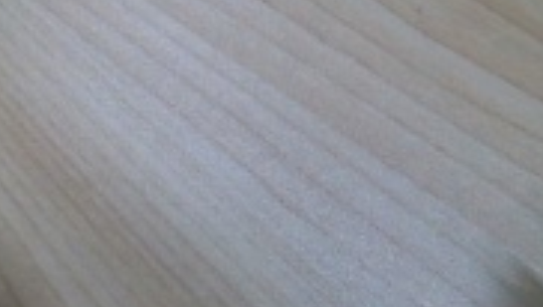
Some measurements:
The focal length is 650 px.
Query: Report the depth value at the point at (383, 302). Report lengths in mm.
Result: 100 millimetres
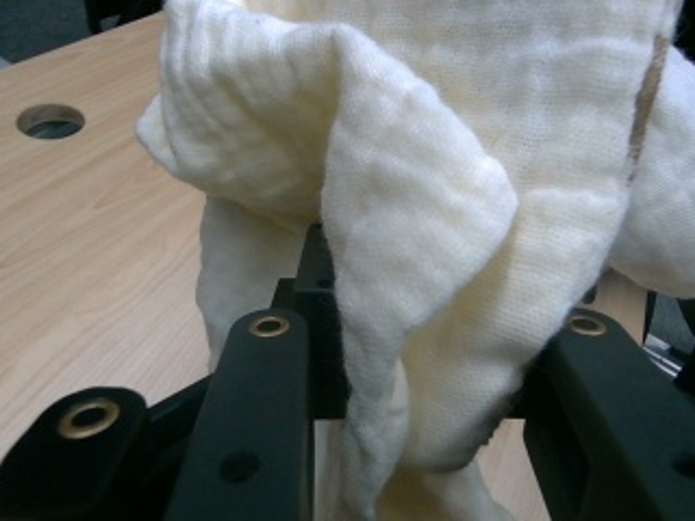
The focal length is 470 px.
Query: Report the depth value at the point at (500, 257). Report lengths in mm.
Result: 71 millimetres
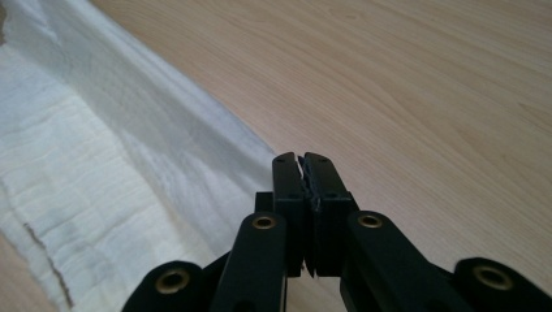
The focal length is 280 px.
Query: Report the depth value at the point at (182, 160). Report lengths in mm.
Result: 178 millimetres
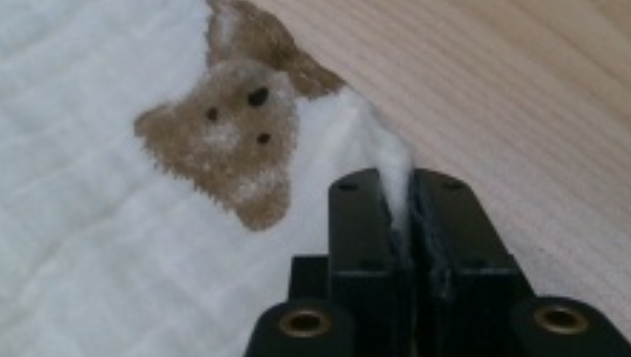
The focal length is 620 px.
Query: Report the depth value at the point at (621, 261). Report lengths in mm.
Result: 113 millimetres
